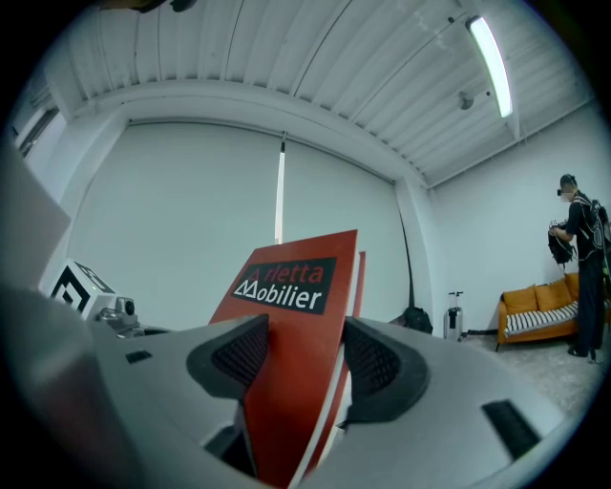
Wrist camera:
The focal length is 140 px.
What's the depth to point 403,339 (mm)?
55

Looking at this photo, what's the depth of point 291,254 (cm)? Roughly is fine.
14

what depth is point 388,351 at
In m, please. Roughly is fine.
0.05

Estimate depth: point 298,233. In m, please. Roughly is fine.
1.04

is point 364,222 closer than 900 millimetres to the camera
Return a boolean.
false

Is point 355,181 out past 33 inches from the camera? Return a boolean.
true

